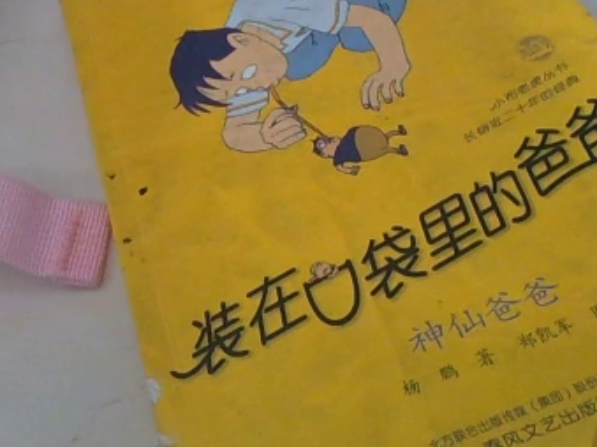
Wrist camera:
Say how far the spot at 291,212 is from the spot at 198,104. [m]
roughly 0.049 meters
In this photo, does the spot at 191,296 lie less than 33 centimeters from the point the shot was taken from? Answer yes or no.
yes
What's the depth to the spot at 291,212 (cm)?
roughly 17.5 centimeters
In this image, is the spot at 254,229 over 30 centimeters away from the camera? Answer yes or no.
no
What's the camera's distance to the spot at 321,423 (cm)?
roughly 14.7 centimeters
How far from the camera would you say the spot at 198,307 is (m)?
roughly 0.165 meters
